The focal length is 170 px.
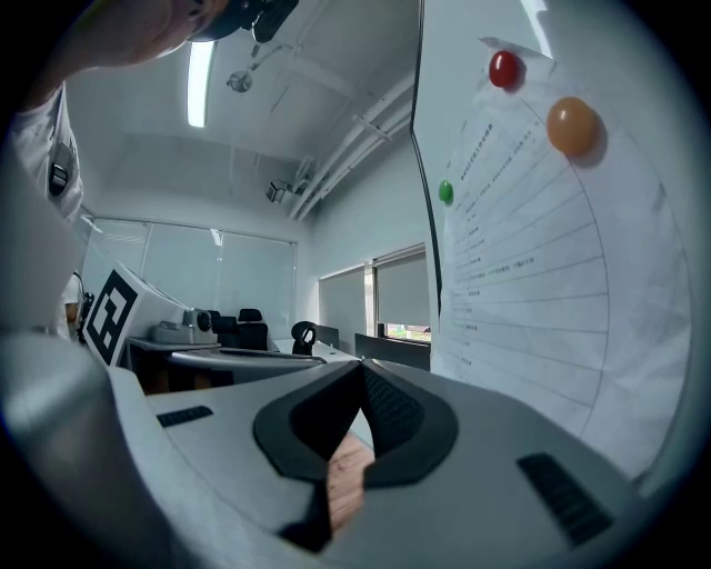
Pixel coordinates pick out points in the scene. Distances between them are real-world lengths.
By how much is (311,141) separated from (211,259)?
217.6 cm

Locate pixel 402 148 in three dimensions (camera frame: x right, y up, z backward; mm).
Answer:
(405, 1293, -1360)

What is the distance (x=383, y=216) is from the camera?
5.180ft

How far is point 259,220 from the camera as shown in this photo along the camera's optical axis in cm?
234.4

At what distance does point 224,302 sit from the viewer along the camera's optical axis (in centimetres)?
193.4

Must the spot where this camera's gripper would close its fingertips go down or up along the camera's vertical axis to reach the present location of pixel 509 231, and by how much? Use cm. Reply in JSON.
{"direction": "up", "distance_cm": 8.9}

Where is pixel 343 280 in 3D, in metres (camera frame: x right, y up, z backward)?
(-0.228, 0.005, -2.199)

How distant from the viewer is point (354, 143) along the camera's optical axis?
4.596 feet

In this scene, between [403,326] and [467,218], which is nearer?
[467,218]

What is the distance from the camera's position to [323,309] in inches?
103.13

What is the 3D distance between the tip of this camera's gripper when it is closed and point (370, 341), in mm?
1392

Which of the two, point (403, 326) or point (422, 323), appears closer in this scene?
point (422, 323)

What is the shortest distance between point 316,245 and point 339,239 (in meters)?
0.731

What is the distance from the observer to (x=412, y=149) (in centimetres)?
126.7

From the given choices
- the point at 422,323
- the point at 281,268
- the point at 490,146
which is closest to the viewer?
the point at 490,146

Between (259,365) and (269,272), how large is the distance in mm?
2676

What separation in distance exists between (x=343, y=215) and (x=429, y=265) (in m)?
1.466

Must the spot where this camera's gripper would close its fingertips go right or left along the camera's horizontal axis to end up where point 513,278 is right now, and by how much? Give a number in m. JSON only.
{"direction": "right", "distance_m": 0.114}

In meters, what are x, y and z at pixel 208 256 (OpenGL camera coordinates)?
(-2.133, 0.347, -1.852)

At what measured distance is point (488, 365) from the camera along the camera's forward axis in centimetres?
10.5

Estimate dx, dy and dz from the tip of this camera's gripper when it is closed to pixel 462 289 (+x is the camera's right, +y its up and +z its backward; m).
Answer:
(0.114, 0.044, -0.055)

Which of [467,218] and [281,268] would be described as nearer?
[467,218]

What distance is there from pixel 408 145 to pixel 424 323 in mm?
1640

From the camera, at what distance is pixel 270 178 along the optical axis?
2348mm

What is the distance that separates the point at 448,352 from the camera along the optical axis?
0.165 m

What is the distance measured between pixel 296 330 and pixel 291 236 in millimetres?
2019

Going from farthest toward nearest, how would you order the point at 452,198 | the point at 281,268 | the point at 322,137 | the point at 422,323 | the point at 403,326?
the point at 281,268, the point at 322,137, the point at 403,326, the point at 422,323, the point at 452,198
